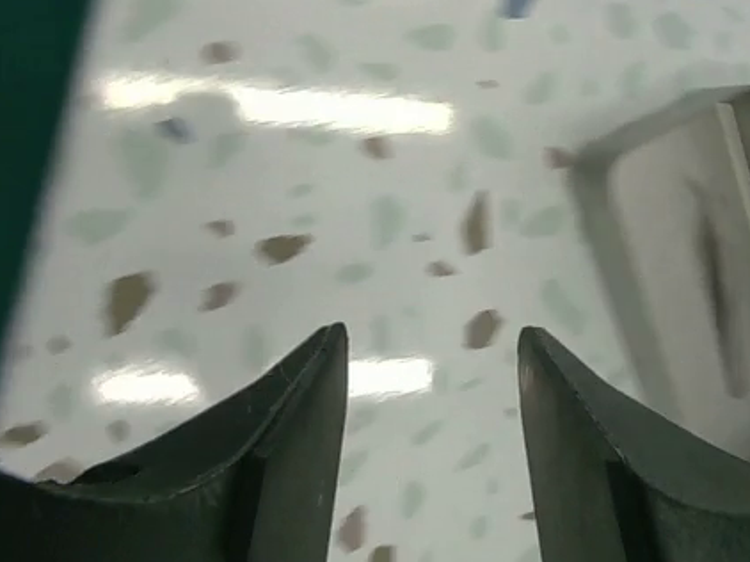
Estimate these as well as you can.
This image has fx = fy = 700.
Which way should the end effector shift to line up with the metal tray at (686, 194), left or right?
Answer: Right.
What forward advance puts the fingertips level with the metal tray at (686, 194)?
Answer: 15cm.
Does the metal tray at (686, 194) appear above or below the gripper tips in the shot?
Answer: Above.
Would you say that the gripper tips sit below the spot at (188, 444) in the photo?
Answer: No.
